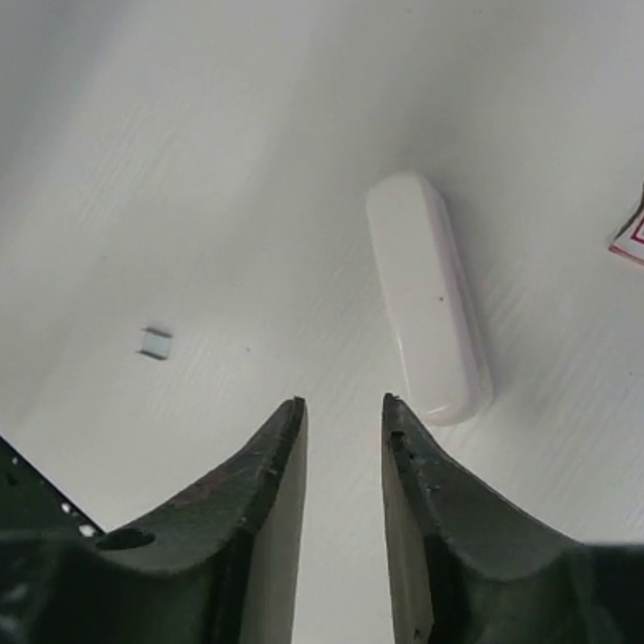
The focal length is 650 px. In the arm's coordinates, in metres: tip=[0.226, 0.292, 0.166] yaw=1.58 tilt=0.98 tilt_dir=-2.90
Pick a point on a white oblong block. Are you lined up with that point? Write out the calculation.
White oblong block: pixel (449, 388)
Where the gripper would land, going straight down: (435, 394)
Error right in the image ≈ 0.005 m
Error up in the image ≈ 0.002 m
Image right, in the arm's axes = (cos(yaw), sin(yaw)) = (cos(1.58), sin(1.58)) = (-0.009, 1.000)
Image up, in the arm's axes = (-sin(yaw), cos(yaw)) = (-1.000, -0.009)
Move = error right × image right + error up × image up = 0.005 × (-0.009, 1.000) + 0.002 × (-1.000, -0.009) = (-0.002, 0.005) m
Goal = tip + move = (0.226, 0.292) + (-0.002, 0.005) = (0.224, 0.297) m
Length of the move = √((-0.002)² + 0.005²) = 0.005 m
Lined up (within 0.02 m)? 0.005 < 0.02, so yes
